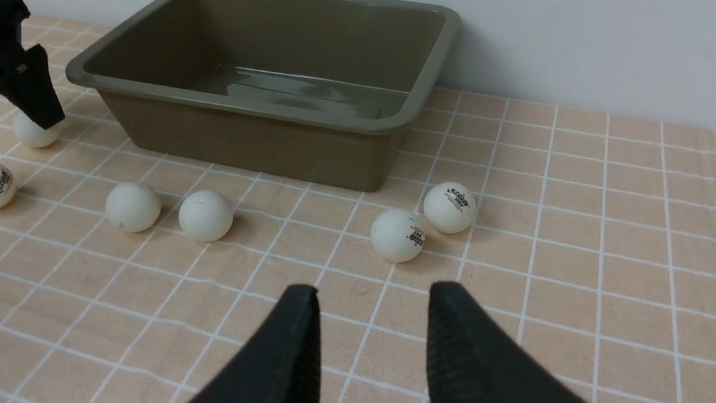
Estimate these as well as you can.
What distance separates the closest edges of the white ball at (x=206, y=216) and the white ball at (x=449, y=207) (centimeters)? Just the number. 14.9
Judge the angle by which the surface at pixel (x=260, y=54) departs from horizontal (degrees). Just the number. 87
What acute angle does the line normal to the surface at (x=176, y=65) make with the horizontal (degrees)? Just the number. 9
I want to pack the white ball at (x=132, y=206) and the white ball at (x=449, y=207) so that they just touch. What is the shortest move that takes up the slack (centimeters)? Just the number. 21.0
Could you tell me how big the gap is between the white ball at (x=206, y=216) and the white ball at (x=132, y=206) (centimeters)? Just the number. 2.7
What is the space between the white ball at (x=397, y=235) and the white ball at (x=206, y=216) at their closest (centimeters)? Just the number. 11.1
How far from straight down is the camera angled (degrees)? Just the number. 49
